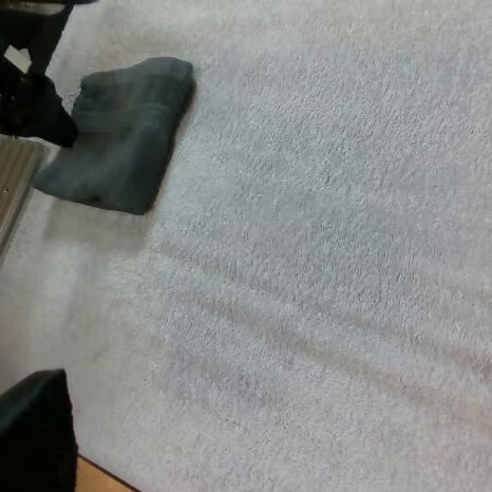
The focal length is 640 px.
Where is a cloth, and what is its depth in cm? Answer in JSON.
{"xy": [130, 110], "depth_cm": 63.3}
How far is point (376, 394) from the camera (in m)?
0.419
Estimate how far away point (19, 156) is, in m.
0.728
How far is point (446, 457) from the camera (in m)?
0.385
